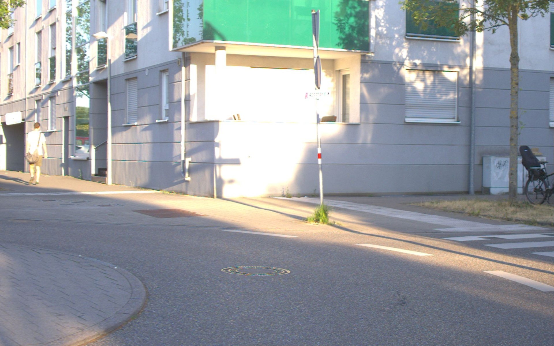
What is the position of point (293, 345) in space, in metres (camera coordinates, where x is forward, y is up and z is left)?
(7.74, -1.37, -0.14)

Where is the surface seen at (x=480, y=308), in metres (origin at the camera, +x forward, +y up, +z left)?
(9.59, -1.35, -1.99)

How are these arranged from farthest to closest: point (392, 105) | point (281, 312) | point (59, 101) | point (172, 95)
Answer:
point (59, 101) → point (172, 95) → point (392, 105) → point (281, 312)

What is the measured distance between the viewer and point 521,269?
12.7m

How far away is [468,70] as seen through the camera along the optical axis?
2575 cm

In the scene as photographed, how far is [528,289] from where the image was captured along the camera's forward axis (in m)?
10.9

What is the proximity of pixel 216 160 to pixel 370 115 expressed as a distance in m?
4.17

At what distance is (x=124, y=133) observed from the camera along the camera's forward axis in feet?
98.7

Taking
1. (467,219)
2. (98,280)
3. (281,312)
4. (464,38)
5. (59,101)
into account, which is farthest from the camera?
(59,101)

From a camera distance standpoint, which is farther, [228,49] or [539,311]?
[228,49]

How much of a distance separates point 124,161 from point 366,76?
912 cm

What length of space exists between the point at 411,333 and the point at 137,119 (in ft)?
71.5

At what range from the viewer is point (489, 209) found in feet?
68.7

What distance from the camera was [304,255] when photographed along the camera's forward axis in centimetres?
1360

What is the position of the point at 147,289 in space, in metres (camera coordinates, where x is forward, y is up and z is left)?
(10.41, -1.25, 1.34)

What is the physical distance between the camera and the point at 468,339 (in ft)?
26.9

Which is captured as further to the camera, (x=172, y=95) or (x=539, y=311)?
(x=172, y=95)

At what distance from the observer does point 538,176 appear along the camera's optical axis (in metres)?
21.7

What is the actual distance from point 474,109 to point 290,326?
60.2 ft

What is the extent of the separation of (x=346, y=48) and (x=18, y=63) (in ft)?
92.1

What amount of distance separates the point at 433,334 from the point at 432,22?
42.9 ft

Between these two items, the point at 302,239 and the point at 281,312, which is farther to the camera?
the point at 302,239

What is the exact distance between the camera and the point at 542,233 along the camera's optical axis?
57.1ft
